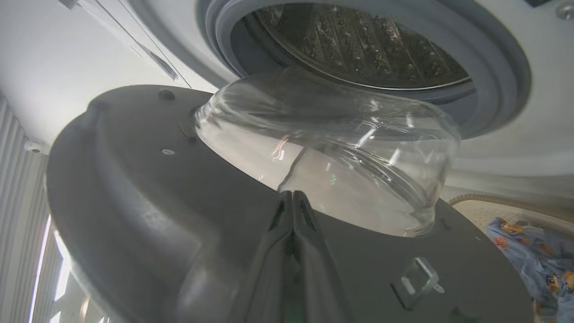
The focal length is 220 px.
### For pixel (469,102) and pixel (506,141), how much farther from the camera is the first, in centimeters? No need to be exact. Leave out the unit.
4

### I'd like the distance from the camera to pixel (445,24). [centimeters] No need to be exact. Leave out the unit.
12

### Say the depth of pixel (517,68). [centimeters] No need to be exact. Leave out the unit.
14

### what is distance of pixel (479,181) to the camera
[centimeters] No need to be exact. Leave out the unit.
38

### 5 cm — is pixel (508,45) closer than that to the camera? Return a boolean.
false

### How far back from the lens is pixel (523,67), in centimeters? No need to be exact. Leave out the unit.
13

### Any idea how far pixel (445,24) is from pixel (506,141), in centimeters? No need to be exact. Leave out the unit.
21

